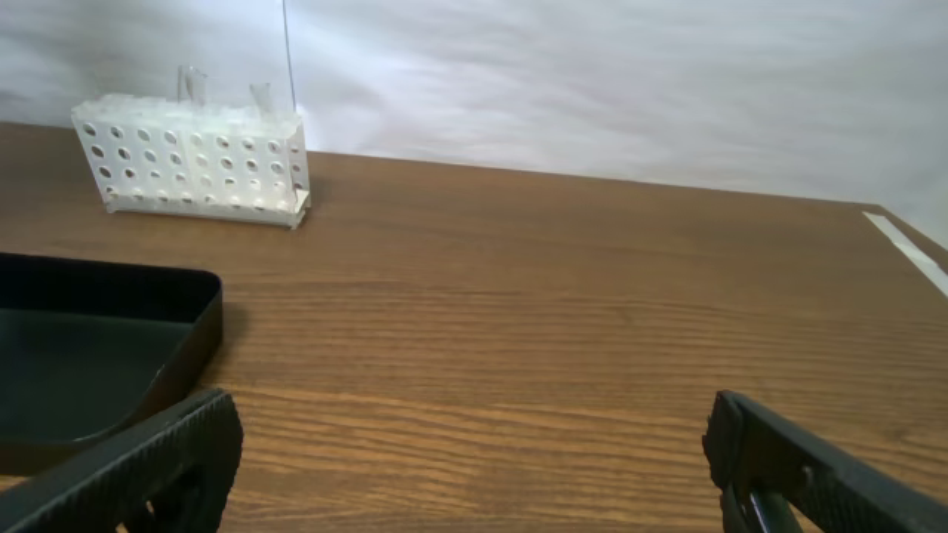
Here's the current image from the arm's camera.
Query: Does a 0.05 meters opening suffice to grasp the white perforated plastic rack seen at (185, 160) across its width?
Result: no
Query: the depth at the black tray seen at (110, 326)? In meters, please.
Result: 0.332 meters
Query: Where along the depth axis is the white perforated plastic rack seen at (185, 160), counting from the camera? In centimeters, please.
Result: 42.5 centimeters
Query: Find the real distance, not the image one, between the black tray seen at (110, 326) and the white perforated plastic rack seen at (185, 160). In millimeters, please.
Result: 165 millimeters
